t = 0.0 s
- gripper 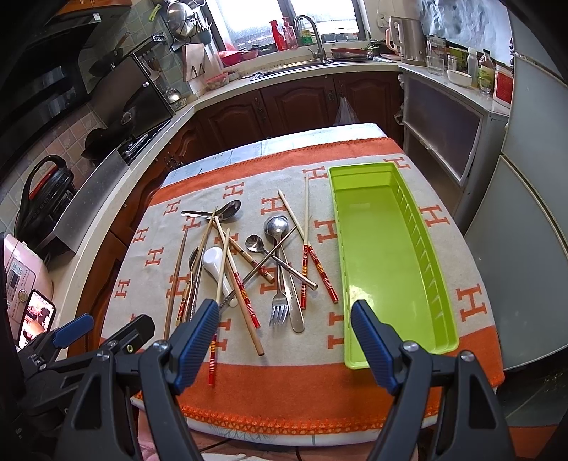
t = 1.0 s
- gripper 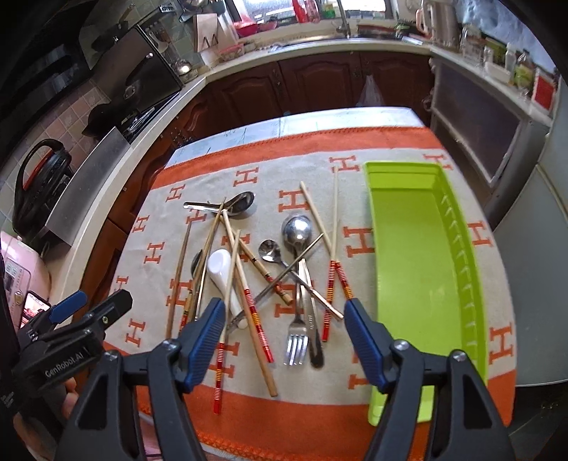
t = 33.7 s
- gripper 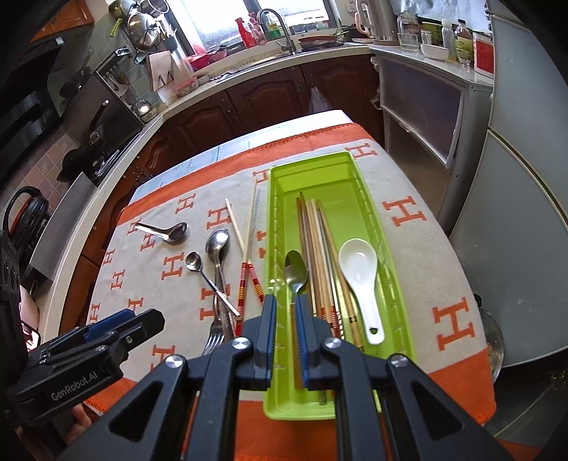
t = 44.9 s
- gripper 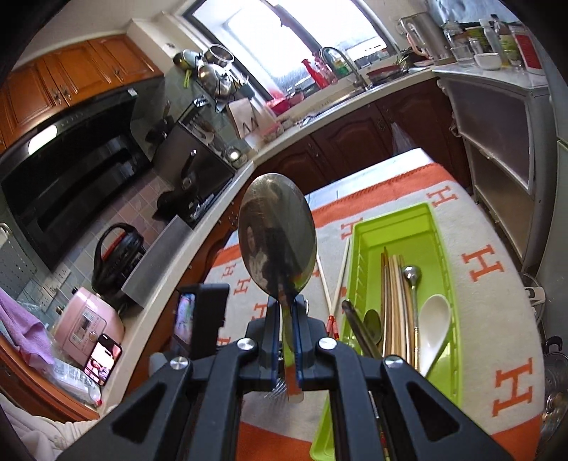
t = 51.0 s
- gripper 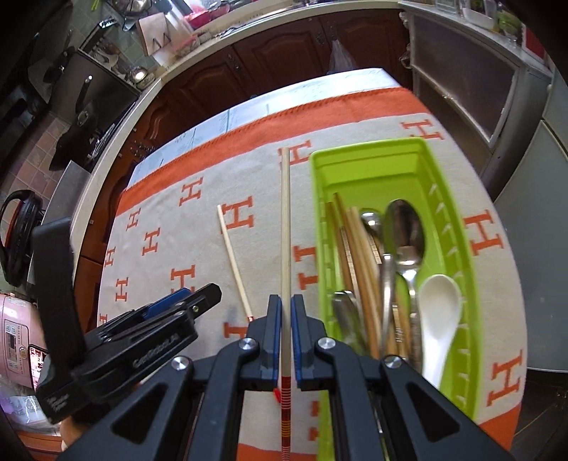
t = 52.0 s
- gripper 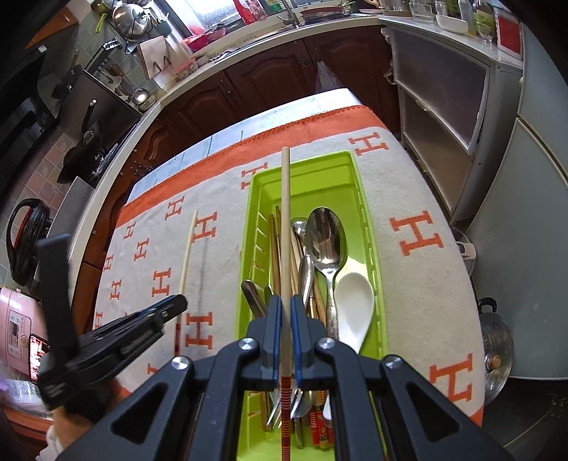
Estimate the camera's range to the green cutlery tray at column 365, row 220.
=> 6.8 inches.
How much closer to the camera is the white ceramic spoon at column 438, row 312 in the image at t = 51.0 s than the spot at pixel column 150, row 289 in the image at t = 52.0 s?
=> 6.5 inches.
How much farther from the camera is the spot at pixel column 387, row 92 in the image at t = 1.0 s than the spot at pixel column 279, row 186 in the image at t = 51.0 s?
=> 20.2 inches.
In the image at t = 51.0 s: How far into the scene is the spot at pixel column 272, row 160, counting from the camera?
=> 10.8 inches.
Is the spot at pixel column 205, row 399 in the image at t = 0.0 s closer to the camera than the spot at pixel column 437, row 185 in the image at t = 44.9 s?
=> Yes.
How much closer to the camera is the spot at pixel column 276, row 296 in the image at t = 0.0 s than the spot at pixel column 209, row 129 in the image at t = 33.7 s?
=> 26.6 inches.
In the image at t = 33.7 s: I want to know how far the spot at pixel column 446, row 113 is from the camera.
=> 17.0 inches.
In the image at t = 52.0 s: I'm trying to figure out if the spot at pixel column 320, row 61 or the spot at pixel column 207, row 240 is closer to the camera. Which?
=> The spot at pixel column 207, row 240.
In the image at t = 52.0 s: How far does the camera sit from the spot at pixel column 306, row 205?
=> 9.9 inches.
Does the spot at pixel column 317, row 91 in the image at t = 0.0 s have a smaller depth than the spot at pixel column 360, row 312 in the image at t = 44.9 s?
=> No.
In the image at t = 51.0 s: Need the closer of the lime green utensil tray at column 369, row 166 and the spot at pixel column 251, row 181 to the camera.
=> The lime green utensil tray at column 369, row 166.
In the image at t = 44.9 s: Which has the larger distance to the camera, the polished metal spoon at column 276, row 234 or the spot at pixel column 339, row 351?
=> The polished metal spoon at column 276, row 234.
